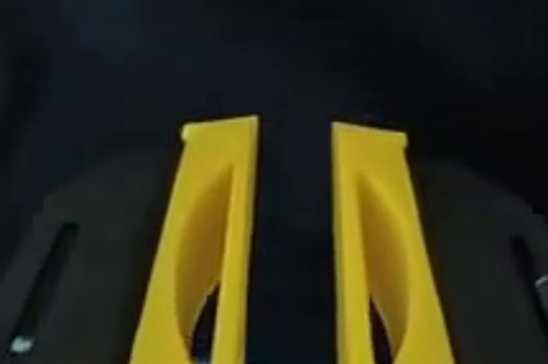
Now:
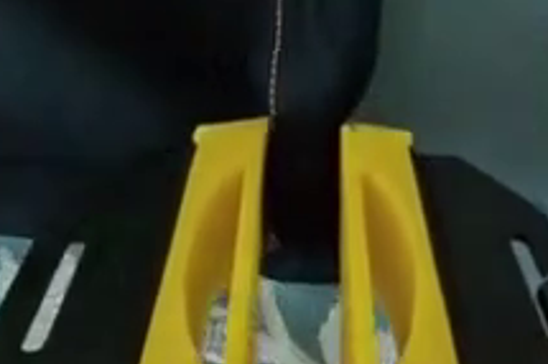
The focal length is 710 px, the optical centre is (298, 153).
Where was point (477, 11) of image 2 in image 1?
out of view
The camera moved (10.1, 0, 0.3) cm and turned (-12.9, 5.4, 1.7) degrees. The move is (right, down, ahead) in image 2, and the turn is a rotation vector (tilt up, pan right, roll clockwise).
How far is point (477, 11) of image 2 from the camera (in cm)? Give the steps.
In image 1: out of view, so can't triangulate
Depth ≈ 24.9 cm
